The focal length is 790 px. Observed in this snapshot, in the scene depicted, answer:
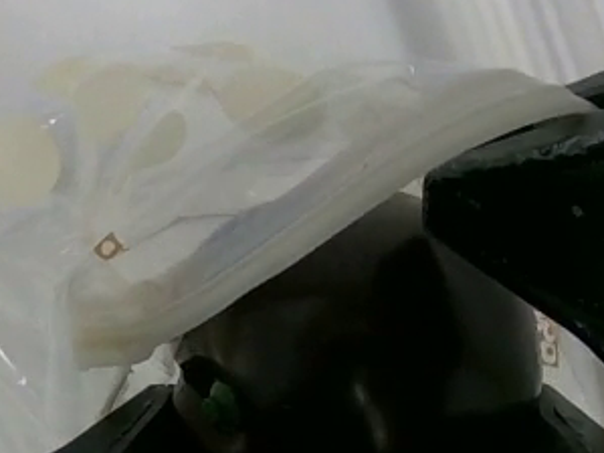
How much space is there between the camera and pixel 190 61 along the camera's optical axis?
0.788 feet

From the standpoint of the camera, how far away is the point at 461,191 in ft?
0.337

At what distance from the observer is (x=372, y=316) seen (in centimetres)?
10.8

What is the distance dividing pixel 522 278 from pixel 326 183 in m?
0.029

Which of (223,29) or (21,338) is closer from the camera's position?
(21,338)

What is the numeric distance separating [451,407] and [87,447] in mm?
51

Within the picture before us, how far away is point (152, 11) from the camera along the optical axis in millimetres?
243

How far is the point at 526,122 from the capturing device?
9.2 centimetres

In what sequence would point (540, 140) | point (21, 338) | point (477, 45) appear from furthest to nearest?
1. point (477, 45)
2. point (21, 338)
3. point (540, 140)

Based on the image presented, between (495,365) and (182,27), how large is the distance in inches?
6.56

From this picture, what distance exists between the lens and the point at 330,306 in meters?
0.109

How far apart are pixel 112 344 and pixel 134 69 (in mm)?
139

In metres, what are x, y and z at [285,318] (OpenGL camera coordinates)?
(-0.002, -0.013, -0.109)

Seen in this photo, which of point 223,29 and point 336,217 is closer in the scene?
point 336,217

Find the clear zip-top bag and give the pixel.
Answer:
(152,160)

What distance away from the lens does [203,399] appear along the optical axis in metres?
0.116

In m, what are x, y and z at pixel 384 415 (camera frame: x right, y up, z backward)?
(0.011, -0.025, -0.104)

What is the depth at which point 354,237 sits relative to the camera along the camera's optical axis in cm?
11.6
